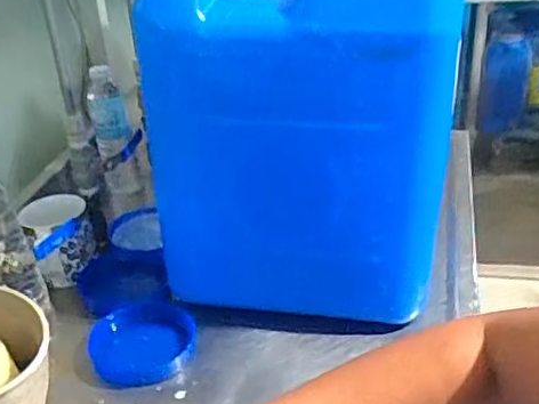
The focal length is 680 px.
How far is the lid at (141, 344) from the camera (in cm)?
81.4
